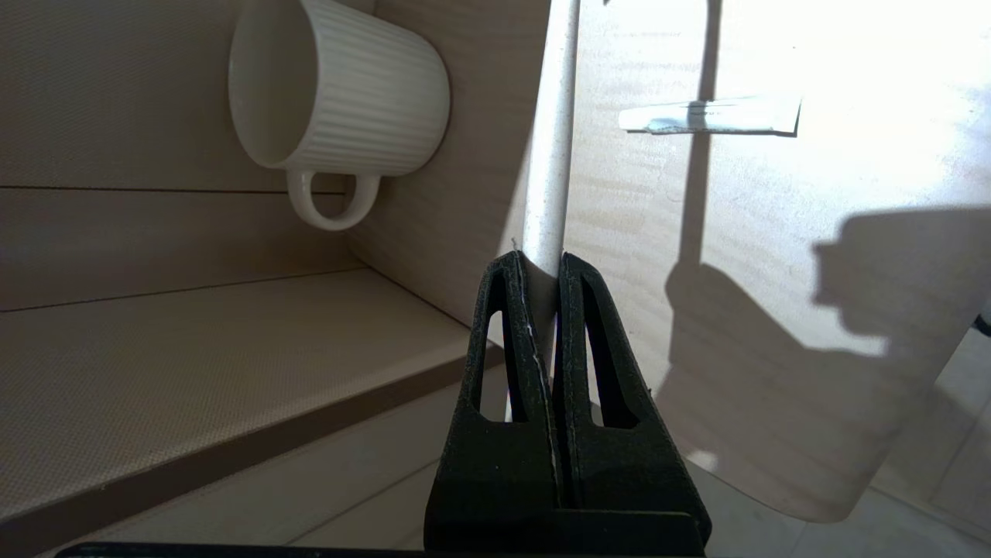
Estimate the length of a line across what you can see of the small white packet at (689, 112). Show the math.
True size ~ 7.5 cm
Endpoints: (620, 112), (799, 114)
Size in the image = sqrt((799 - 620)**2 + (114 - 112)**2) = 179 px
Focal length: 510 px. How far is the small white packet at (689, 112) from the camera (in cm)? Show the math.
Distance from the camera = focal length * true size / size in the image = 510 * 7.5 / 179 = 21.4 cm
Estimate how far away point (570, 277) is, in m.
0.117
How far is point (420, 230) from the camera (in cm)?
33.8
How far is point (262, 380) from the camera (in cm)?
22.4
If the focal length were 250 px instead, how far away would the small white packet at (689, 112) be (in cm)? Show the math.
Distance from the camera = focal length * true size / size in the image = 250 * 7.5 / 179 = 10.5 cm
